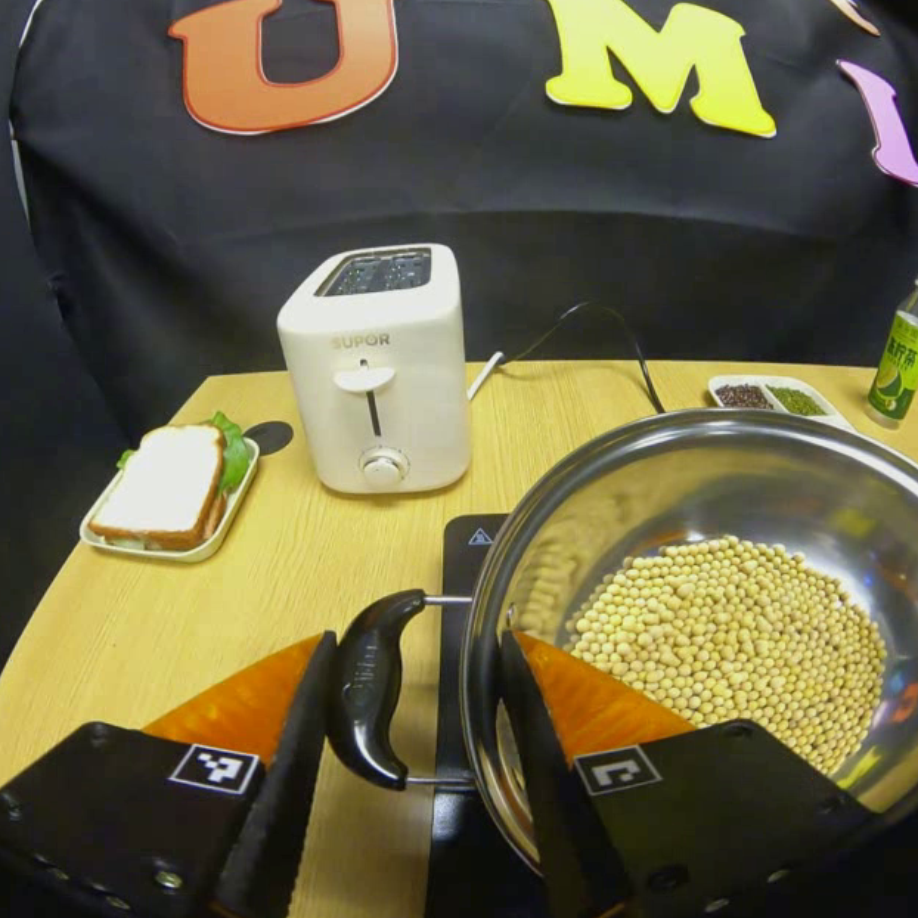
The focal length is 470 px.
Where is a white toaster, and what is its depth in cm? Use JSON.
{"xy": [372, 312], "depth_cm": 26.1}
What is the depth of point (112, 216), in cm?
44.1
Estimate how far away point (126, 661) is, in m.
0.217
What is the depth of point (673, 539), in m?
0.216
